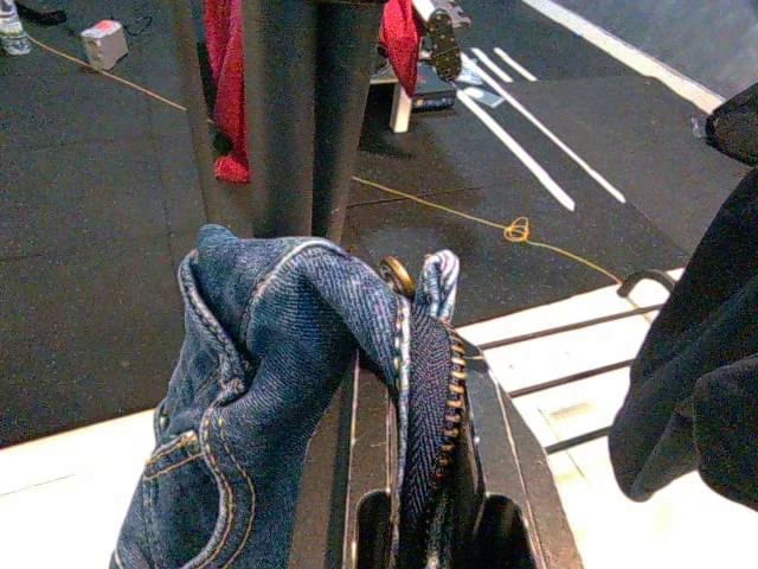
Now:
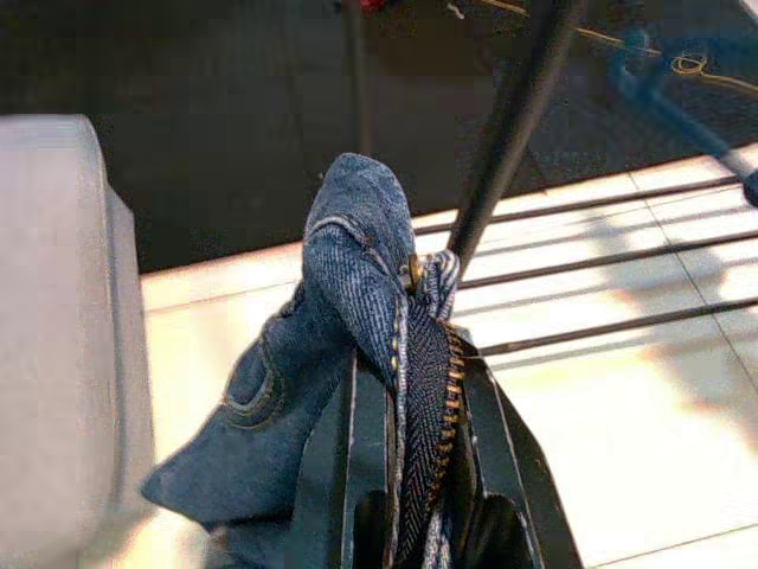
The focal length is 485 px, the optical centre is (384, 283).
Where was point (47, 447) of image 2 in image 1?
out of view
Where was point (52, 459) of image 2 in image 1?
out of view
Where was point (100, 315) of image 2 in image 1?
out of view
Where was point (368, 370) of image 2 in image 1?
on the gripper
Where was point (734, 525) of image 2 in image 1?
out of view
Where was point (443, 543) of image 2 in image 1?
moved
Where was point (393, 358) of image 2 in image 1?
moved
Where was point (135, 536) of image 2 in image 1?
out of view
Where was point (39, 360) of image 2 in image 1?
out of view
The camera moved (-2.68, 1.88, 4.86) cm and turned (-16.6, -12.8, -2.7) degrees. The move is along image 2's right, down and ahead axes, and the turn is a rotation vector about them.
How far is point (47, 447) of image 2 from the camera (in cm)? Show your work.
Match in image 1: out of view, so can't triangulate
Estimated depth ≈ 42.3 cm
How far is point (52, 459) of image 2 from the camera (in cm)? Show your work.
Match in image 1: out of view, so can't triangulate
Estimated depth ≈ 42.0 cm
